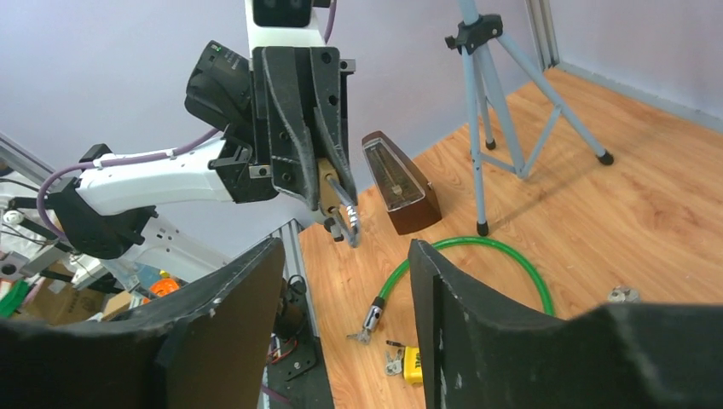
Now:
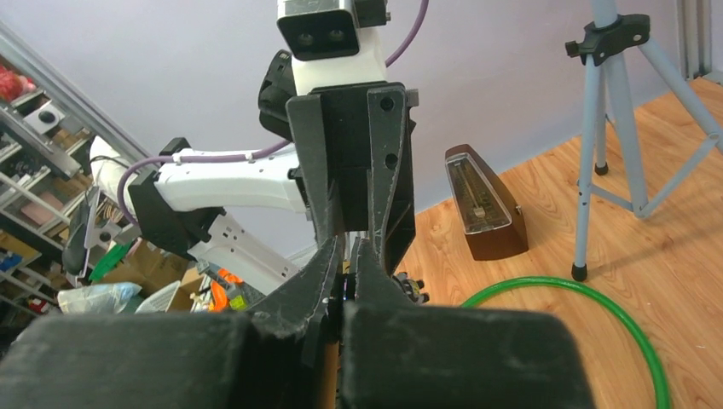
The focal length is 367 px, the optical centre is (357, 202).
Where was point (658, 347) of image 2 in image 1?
[543, 273]
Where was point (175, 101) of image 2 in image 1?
[84, 114]
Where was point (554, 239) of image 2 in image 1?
[461, 207]
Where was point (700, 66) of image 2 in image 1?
[551, 59]
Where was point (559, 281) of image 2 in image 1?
[468, 239]
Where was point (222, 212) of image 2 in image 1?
[153, 214]
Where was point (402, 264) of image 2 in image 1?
[336, 250]
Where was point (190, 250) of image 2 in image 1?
[124, 255]
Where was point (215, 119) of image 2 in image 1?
[131, 130]
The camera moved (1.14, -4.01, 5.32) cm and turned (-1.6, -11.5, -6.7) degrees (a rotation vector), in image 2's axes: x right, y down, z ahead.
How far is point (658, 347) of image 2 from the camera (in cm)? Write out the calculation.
Match in image 1: (543, 273)
Lens distortion: small
Without the rotation = (543, 273) rotated by (1.6, 11.5, 6.7) degrees = (635, 300)
Disparity in y = 300 - 347 = -47 px
Pixels from centre = 300 - 202 = 98 px
Depth = (focal length * move down - pixels from centre * move ahead) / disparity = (367 * (-4.01) - 98 * 5.32) / (-47) = (-1471.67 - 521.36) / (-47) = -1993.03 / (-47) = 42.4 cm
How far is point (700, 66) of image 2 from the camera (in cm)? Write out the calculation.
Match in image 1: (551, 59)
Lens distortion: small
Without the rotation = (551, 59) rotated by (1.6, 11.5, 6.7) degrees = (681, 57)
Disparity in x = 681 - 700 = -19 px
Pixels from centre = 681 - 357 = 324 px
Depth = (focal length * move right - pixels from centre * move ahead) / disparity = (367 * 1.14 - 324 * 5.32) / (-19) = (418.38 - 1723.68) / (-19) = -1305.3 / (-19) = 68.7 cm
